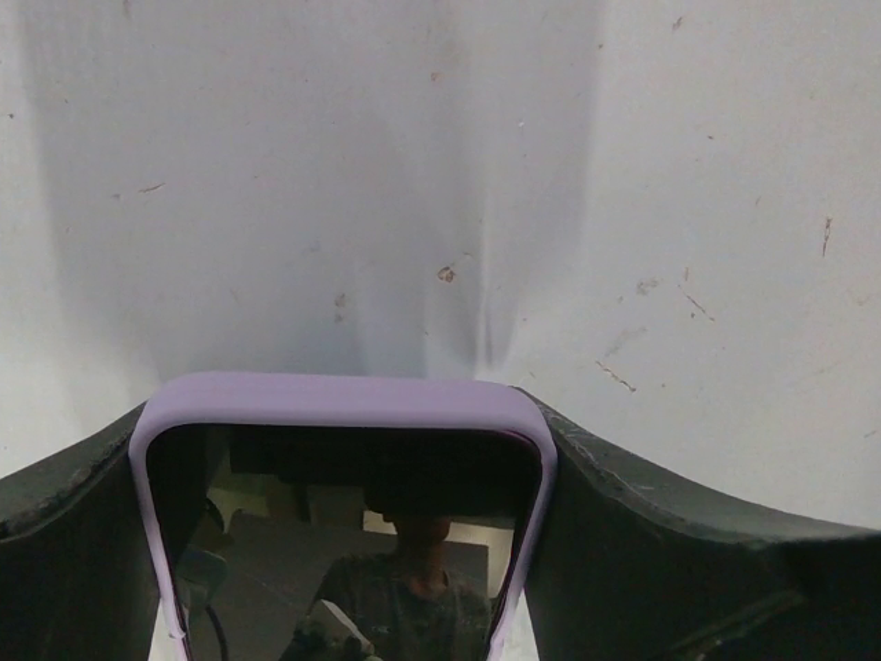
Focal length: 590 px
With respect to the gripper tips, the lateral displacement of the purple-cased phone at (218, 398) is 2.5 centimetres to the left.
